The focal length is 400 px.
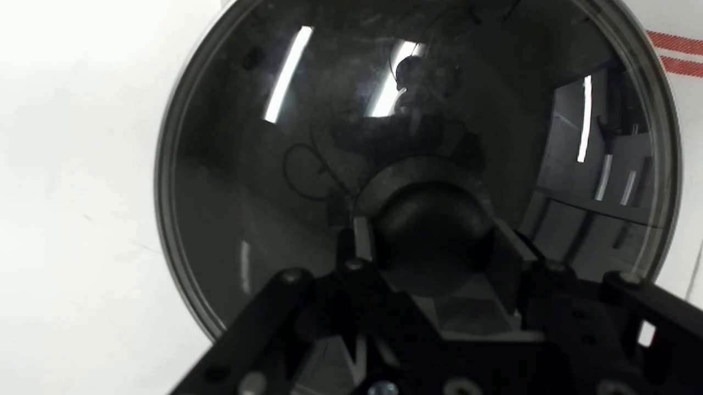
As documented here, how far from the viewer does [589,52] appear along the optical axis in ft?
0.610

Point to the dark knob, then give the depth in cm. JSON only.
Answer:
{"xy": [434, 219], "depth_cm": 15.2}

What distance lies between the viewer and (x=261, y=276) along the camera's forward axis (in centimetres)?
21.7

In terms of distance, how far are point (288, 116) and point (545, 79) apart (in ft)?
0.418

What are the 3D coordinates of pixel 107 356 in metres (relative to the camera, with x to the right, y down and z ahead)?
(-0.205, 0.132, 0.337)

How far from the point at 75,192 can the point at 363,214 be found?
25.6cm

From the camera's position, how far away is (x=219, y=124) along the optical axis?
20.0 cm

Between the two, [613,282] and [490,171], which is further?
[490,171]

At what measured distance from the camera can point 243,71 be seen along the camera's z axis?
193 millimetres

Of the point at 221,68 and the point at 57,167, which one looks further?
the point at 57,167

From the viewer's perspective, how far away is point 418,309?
0.322 feet

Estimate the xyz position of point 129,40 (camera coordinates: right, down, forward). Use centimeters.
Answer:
(-15.8, -11.2, 28.4)

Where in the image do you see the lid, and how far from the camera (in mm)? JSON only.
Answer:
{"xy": [247, 181], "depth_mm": 210}

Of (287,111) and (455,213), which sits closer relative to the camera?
(455,213)

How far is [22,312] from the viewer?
325 mm

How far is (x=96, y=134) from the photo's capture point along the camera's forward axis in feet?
0.974

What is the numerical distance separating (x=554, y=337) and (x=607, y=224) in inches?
5.59

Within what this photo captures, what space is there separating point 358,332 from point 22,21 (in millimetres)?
329

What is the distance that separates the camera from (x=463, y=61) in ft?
0.643
